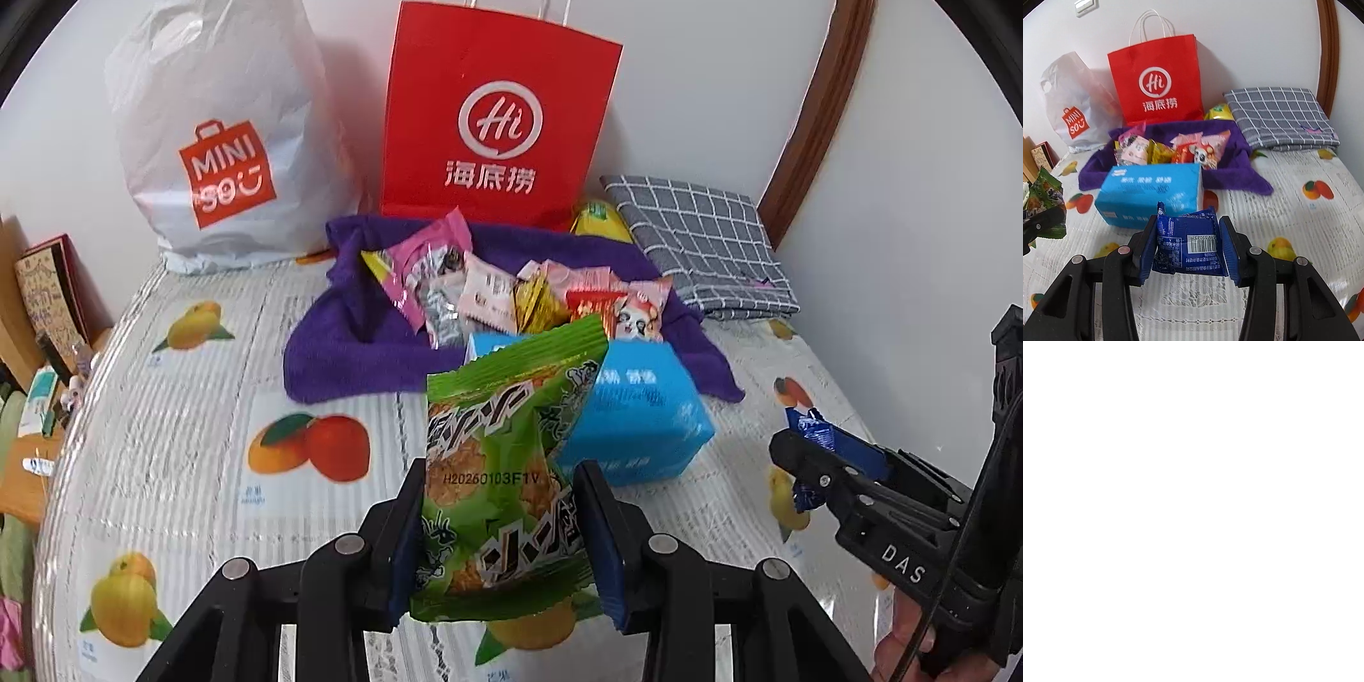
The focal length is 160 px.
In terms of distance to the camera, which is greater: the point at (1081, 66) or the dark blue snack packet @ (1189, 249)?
The point at (1081, 66).
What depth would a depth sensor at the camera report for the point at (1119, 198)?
20.4 centimeters.
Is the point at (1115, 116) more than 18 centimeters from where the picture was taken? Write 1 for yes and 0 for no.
1
